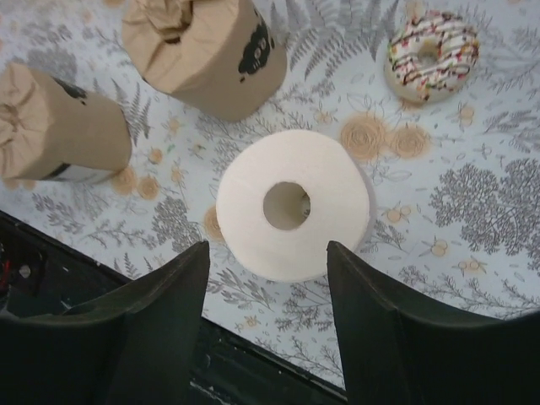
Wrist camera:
<question>If this image were mirrored left-to-right, would the plain white paper towel roll at column 293, row 196 then be to the right or left of the doughnut at column 440, row 35?</question>
<answer>right</answer>
<question>After spinning the image half a turn, is the doughnut at column 440, row 35 on the right-hand side?</question>
<answer>no</answer>
